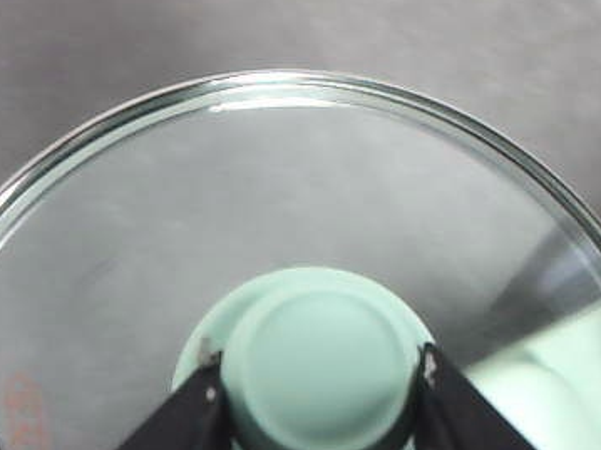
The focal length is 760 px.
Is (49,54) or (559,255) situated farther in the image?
(49,54)

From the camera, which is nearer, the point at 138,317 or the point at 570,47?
the point at 138,317

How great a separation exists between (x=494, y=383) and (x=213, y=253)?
0.441 ft

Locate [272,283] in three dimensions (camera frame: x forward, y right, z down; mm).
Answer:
(122, -5, 9)

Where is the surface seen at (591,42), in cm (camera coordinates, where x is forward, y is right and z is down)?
(43.3, 16.9, -10.6)

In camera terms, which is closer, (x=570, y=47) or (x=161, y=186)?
(x=161, y=186)

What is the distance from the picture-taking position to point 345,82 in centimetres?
17.4

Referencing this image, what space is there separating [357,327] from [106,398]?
6.7 cm

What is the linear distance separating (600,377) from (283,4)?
31.1cm

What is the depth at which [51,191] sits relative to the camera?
159mm

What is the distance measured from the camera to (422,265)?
0.169 meters

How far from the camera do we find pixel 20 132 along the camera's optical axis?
379 mm

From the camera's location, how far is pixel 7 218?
6.13 inches

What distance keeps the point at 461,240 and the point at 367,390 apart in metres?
0.069

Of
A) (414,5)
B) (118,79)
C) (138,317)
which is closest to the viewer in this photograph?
(138,317)

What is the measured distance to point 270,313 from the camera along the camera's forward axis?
11.2 cm

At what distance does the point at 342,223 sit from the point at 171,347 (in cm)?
4.7

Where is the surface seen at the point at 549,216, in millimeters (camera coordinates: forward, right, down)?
(168, 56, -2)

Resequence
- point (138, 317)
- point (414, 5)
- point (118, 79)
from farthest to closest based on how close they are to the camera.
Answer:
point (414, 5)
point (118, 79)
point (138, 317)

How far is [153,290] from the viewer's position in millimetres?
161

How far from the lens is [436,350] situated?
0.383ft

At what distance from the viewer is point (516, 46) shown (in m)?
0.427

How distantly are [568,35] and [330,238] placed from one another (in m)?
0.320
